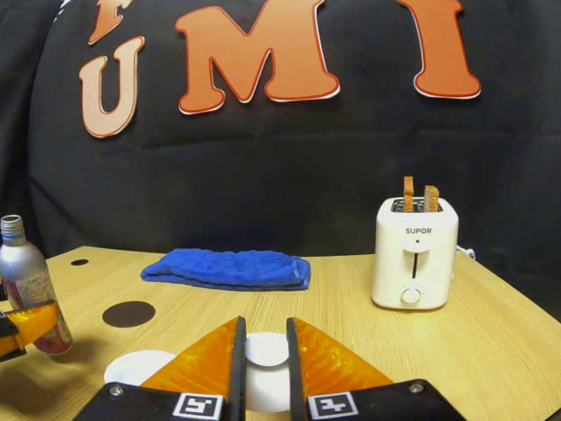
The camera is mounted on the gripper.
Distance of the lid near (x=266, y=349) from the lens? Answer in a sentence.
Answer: Relative to the camera, the lid near (x=266, y=349) sits at a depth of 121 millimeters.
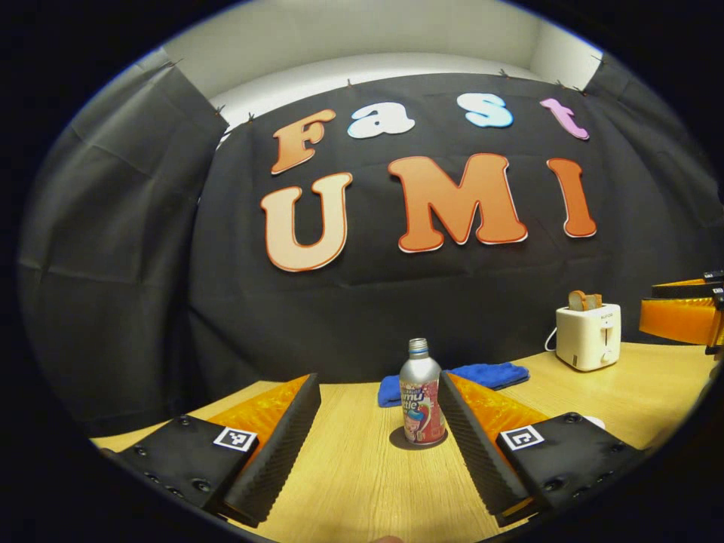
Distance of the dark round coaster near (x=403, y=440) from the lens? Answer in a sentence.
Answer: Relative to the camera, the dark round coaster near (x=403, y=440) sits at a depth of 282 millimeters.
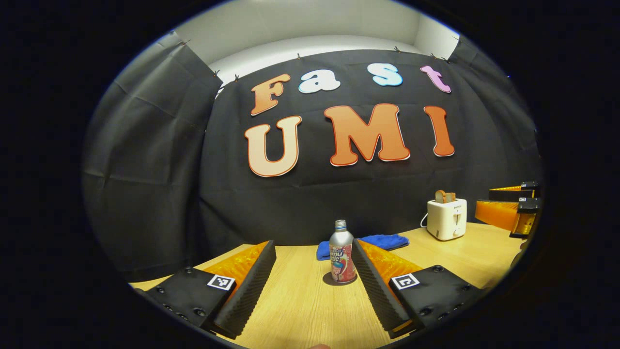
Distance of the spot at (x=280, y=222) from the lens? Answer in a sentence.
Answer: Relative to the camera, the spot at (x=280, y=222) sits at a depth of 651 millimeters.
